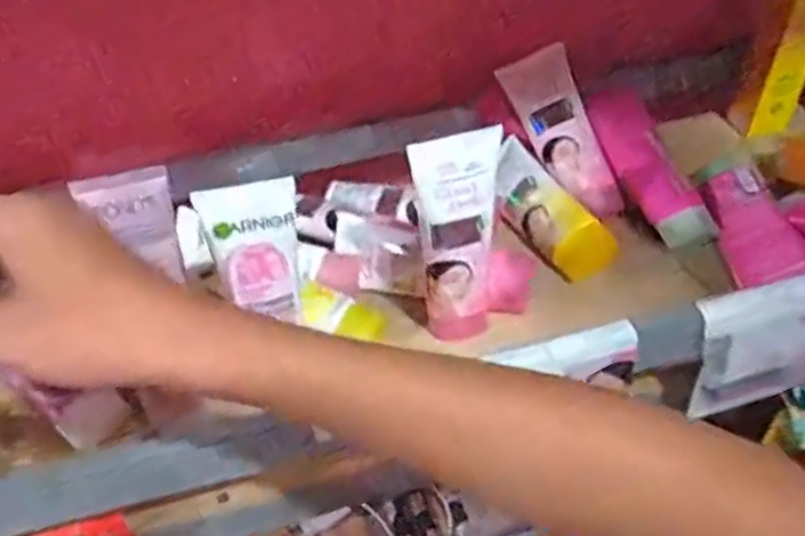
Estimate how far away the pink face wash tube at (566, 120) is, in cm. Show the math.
Endpoints: (539, 50), (605, 219)
Real size: about 15.5 cm
Apparent size = sqrt((605 - 539)^2 + (219 - 50)^2) = 181 px
Focal length: about 740 px
Depth = focal length * real size / apparent size = 740 * 15.5 / 181 = 63.4 cm
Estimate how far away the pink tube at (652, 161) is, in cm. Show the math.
Endpoints: (600, 91), (693, 244)
Real size: about 14.8 cm
Apparent size = sqrt((693 - 600)^2 + (244 - 91)^2) = 179 px
Depth = focal length * real size / apparent size = 740 * 14.8 / 179 = 61.2 cm
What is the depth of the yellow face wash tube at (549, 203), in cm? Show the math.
Endpoints: (501, 149), (613, 262)
Real size: about 12.9 cm
Apparent size = sqrt((613 - 501)^2 + (262 - 149)^2) = 159 px
Depth = focal length * real size / apparent size = 740 * 12.9 / 159 = 60.0 cm
